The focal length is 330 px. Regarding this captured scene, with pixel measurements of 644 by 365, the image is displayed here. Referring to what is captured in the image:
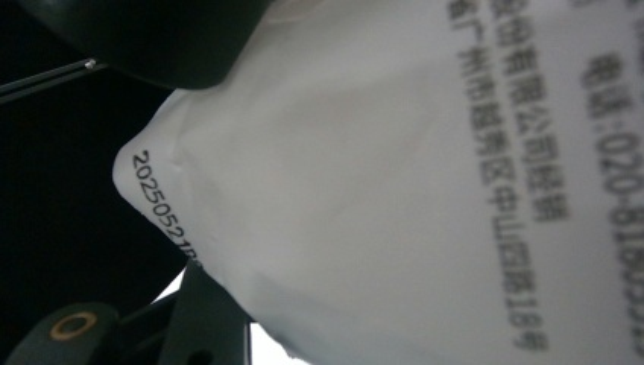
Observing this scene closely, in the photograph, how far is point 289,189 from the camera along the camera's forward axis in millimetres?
64

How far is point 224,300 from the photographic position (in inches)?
3.09
